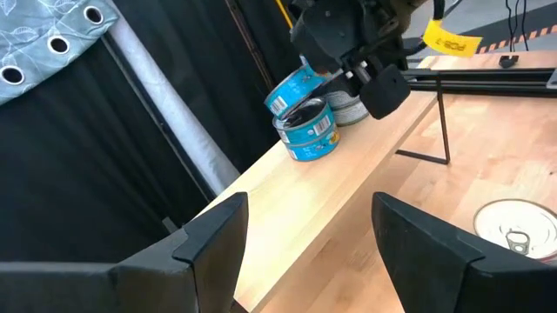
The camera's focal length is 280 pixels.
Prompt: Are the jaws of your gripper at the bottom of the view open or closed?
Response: Open

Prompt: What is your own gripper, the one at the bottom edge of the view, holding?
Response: It isn't holding anything; there is only empty space between its fingers.

Prompt: camera to the point at x=335, y=130 longer than camera to the point at x=135, y=234?
Response: No

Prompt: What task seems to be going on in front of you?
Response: Another robot arm seems to be stacking or picking up round tins on the wooden surface.

Prompt: What's the camera's distance to the point at x=167, y=91 in centimeters? Reply in plain English.
Response: The depth of the point at x=167, y=91 is 110.8 cm.

Prompt: which of the point at x=344, y=135 and the point at x=164, y=167 does the camera see from farther away
Reply in plain English.
Response: Comparing how far the point at x=344, y=135 and the point at x=164, y=167 are from the camera, the farther is the point at x=164, y=167.

Prompt: Which of these two is further from the camera: the tins @ x=310, y=130, the point at x=162, y=215? Reply in plain English.
Response: Given the tins @ x=310, y=130 and the point at x=162, y=215, the farther one from the lens is the point at x=162, y=215.

